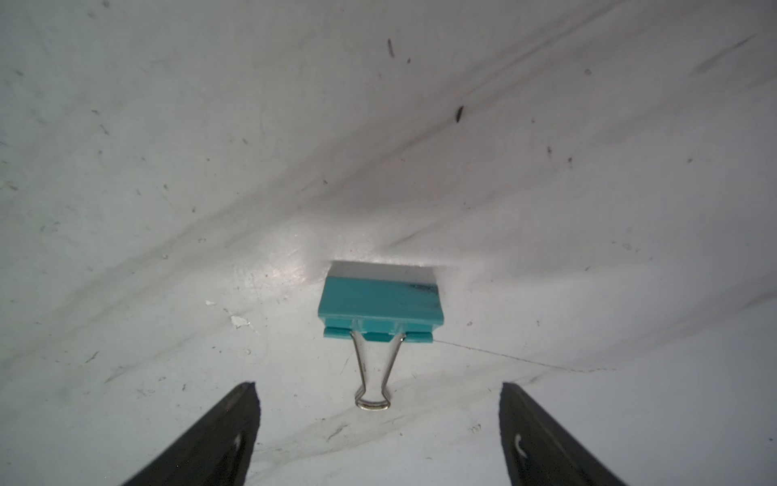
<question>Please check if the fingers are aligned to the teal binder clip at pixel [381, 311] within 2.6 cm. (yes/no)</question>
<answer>yes</answer>
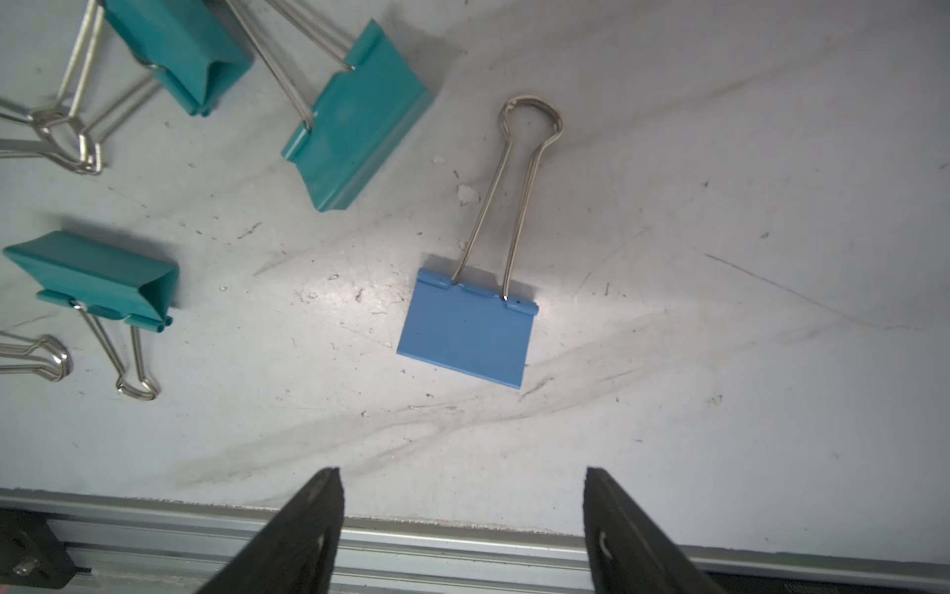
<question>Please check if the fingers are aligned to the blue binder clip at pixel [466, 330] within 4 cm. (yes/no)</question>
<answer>yes</answer>
